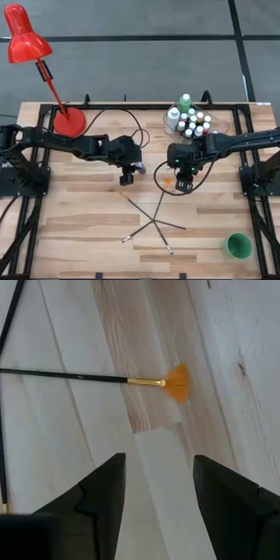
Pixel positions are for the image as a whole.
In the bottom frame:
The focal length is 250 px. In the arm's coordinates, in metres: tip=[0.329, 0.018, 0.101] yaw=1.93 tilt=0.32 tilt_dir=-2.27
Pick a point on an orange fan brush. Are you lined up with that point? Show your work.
Orange fan brush: pixel (177, 381)
Where the gripper would land: (170, 432)
Error right in the picture: about 0.006 m
Error up in the picture: about 0.044 m
Picture right, in the arm's axes = (cos(yaw), sin(yaw)) = (cos(1.93), sin(1.93)) = (-0.352, 0.936)
Picture up, in the arm's axes = (-sin(yaw), cos(yaw)) = (-0.936, -0.352)
Move = error right * picture right + error up * picture up = 0.006 * (-0.352, 0.936) + 0.044 * (-0.936, -0.352) = (-0.043, -0.010) m
New position = tip + move = (0.329, 0.018) + (-0.043, -0.010) = (0.286, 0.008) m
Length of the move = sqrt((-0.043)^2 + (-0.010)^2) = 0.044 m
Lined up (within 0.02 m)? 0.044 >= 0.02, so no
